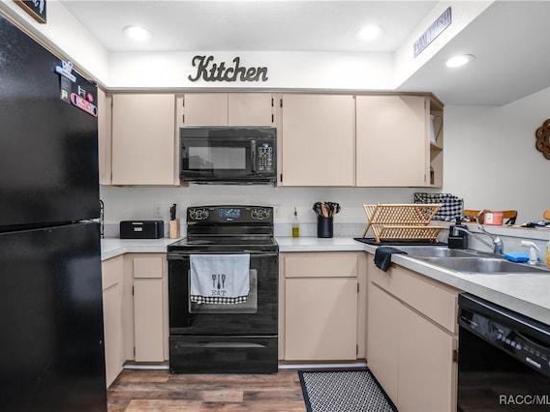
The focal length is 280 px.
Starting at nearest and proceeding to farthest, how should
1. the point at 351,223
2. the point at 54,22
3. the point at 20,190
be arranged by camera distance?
the point at 20,190, the point at 54,22, the point at 351,223

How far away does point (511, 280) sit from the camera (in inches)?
40.9

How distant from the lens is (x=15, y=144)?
65cm

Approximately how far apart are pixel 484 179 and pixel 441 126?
2.20 ft

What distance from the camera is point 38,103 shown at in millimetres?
717

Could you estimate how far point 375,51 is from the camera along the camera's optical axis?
2.20 metres

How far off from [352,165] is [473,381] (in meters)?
1.56

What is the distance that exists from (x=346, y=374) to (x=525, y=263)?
126 centimetres

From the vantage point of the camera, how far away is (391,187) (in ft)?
7.64

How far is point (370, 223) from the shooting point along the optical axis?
2.13 meters

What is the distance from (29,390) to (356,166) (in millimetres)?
2179

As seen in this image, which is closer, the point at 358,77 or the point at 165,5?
the point at 165,5

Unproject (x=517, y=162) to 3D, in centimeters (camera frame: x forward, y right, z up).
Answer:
(270, 224, 40)

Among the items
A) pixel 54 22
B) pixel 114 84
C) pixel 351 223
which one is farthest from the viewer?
pixel 351 223

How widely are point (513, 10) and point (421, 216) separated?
1.26 m

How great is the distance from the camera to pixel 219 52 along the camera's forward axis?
2139mm

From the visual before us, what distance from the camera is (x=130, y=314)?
1.87 m

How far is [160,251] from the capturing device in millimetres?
1884

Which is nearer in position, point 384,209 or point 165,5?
point 165,5

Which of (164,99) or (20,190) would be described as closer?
(20,190)

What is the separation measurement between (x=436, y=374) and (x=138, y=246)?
180cm

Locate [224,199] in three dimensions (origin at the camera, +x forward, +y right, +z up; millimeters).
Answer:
(2445, -453, 56)

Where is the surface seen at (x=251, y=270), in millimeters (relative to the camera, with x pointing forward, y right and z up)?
(1913, -166, -442)
